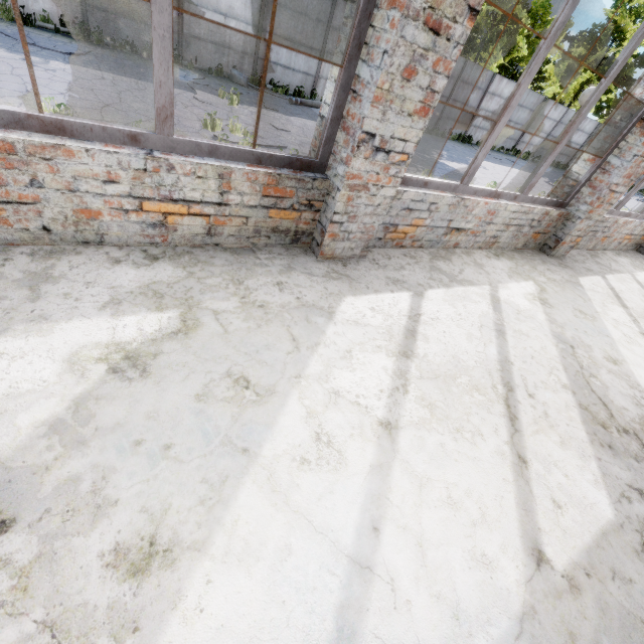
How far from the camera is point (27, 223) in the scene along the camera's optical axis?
6.89 ft

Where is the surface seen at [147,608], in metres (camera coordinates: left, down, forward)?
(0.63, 1.03, 1.15)

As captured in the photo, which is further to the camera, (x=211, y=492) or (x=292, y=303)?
(x=292, y=303)

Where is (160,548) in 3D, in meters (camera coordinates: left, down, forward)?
(0.64, 0.90, 1.28)

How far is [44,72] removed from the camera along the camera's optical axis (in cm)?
781

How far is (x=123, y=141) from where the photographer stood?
2.10m

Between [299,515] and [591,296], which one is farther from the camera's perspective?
[591,296]

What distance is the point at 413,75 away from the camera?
7.48ft

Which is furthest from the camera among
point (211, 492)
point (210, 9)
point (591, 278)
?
point (210, 9)

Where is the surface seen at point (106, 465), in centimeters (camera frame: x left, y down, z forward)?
(95, 63, 142)

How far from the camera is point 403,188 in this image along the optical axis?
3.29 m

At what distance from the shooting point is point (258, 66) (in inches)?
559

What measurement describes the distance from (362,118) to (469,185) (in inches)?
80.8

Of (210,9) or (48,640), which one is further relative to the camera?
(210,9)

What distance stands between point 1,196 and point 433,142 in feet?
65.1

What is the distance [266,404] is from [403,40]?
8.09 ft

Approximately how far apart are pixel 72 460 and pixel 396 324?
2.31 meters

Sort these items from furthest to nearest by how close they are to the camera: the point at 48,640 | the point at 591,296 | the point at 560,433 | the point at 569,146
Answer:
the point at 569,146 → the point at 591,296 → the point at 560,433 → the point at 48,640

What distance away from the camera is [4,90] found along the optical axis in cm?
650

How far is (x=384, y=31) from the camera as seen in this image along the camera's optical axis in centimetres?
211

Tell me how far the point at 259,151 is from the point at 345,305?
140 centimetres

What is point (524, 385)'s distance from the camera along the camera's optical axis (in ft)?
8.94

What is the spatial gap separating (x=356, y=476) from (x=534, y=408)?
1.73 metres
